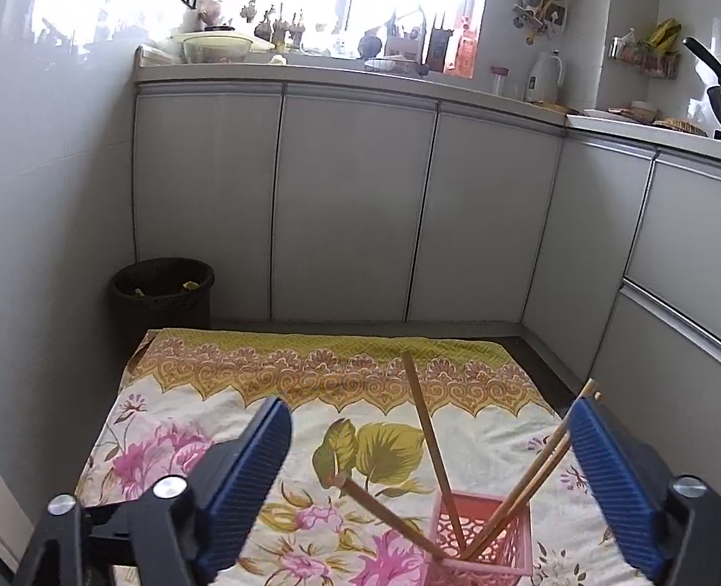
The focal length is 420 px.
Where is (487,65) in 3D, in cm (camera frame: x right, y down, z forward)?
(47.9, -92.9, 146.8)

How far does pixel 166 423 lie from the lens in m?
0.460

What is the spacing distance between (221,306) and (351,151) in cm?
55.7

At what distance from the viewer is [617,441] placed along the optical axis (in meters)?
0.087

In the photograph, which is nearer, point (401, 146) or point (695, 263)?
point (695, 263)

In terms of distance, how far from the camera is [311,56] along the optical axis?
141.1cm

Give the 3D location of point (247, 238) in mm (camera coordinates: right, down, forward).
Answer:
(-306, -144, 1092)

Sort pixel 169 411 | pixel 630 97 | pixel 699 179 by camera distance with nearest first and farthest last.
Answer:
pixel 169 411 < pixel 699 179 < pixel 630 97

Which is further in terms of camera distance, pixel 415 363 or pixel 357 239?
pixel 357 239

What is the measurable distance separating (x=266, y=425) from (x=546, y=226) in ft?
4.153

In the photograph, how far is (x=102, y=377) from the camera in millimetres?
817

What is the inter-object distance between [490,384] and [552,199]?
79.9 cm

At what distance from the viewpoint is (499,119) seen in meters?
1.049

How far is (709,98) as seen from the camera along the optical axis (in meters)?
0.701

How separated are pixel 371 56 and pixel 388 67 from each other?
138 millimetres

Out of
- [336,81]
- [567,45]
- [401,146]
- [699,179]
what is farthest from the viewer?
[567,45]

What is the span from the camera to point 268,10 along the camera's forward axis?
131.9 cm

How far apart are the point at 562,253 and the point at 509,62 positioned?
35.63 inches

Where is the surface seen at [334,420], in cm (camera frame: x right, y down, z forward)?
(-3.6, 15.9, 51.2)

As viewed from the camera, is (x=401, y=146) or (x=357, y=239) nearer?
(x=401, y=146)

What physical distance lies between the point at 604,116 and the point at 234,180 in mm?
1204

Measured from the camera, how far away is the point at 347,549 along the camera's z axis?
34.7cm

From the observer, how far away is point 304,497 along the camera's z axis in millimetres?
402
